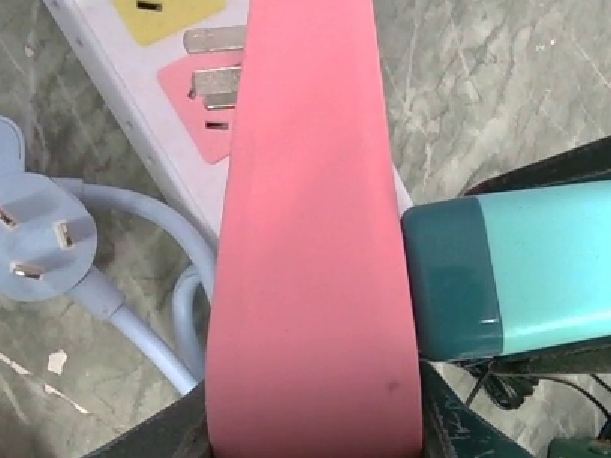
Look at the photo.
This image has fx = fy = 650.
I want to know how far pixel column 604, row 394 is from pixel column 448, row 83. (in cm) approximately 19.7 centimeters
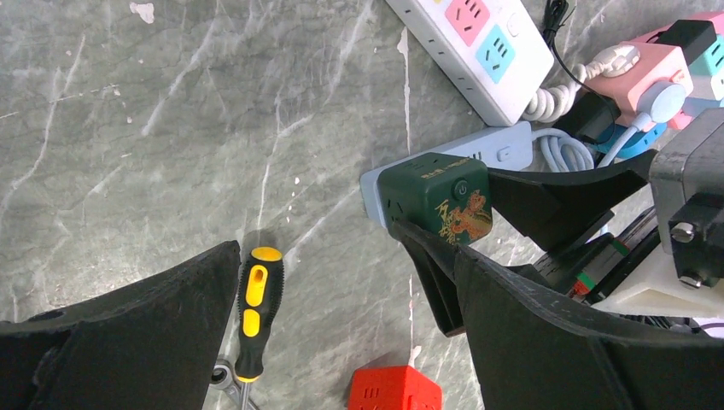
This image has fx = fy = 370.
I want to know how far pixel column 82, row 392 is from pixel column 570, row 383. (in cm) approximately 8.9 centimeters
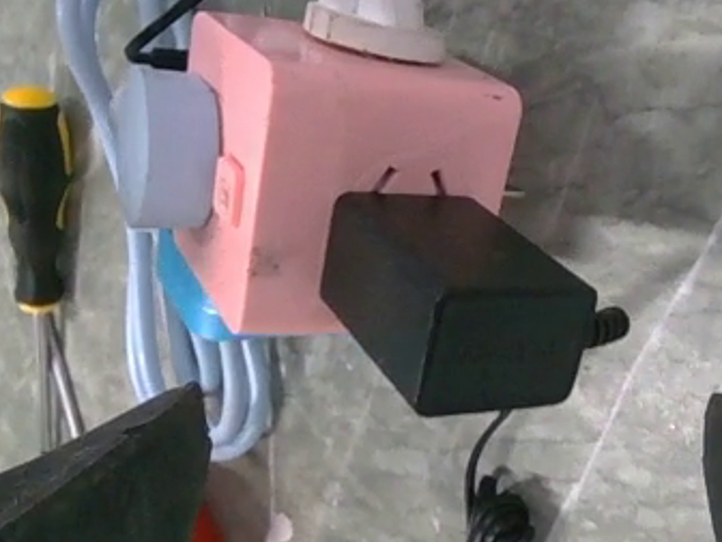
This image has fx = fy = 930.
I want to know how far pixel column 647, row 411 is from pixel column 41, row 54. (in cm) approximately 31.7 centimeters
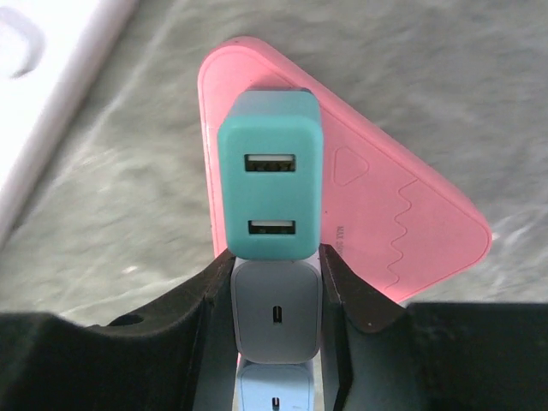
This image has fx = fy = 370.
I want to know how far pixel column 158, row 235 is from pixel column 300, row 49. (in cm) approximately 10.8 centimeters
